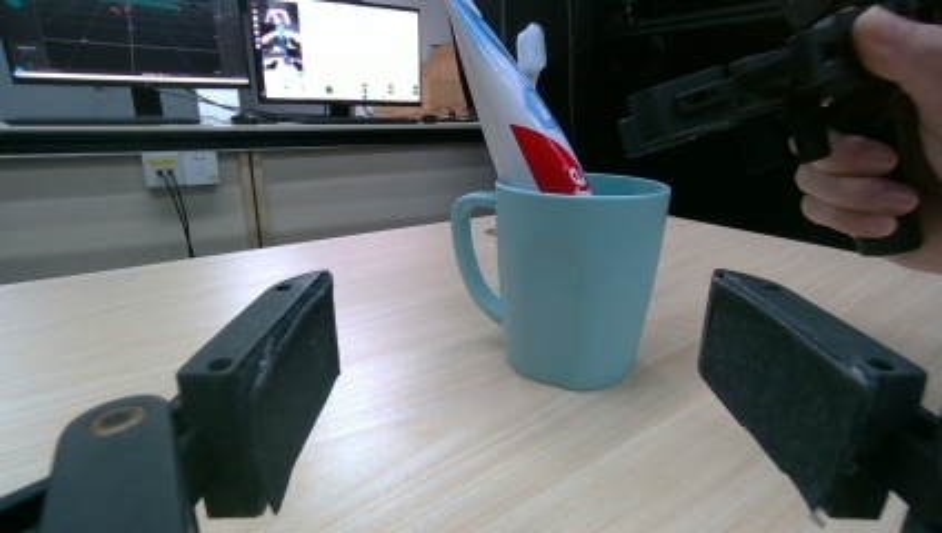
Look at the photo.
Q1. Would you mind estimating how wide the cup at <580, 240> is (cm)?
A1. 10.5 centimetres.

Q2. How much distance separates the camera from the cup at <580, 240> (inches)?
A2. 8.8 inches.

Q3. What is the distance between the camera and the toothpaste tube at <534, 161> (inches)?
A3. 9.4 inches.

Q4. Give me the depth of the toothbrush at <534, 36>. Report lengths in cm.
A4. 29.9 centimetres.

